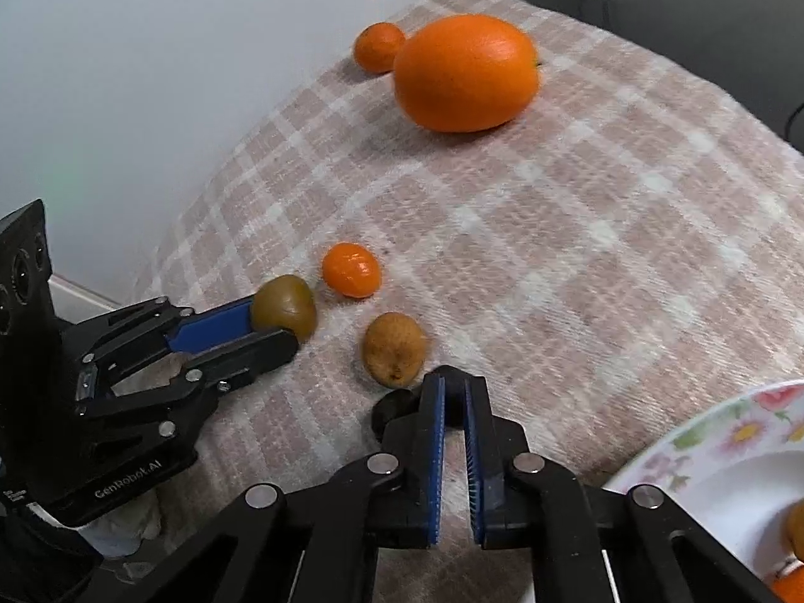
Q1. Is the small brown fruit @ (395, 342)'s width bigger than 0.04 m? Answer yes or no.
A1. no

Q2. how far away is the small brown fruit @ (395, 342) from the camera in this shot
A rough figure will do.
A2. I'd estimate 0.15 m.

